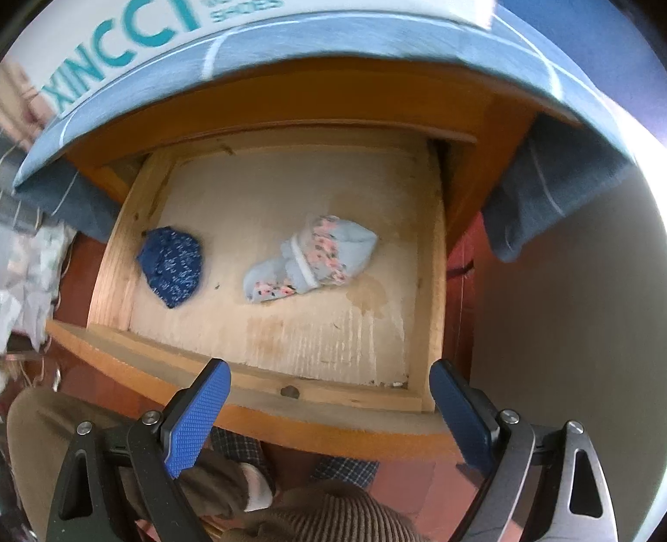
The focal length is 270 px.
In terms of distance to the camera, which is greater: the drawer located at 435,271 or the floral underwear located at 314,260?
The floral underwear
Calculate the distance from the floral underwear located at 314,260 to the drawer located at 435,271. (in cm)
10.5 cm
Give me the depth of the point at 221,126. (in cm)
16.9 cm
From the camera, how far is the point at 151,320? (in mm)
266 mm
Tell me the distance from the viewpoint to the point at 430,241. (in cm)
22.0 cm
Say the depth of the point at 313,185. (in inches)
11.9 in
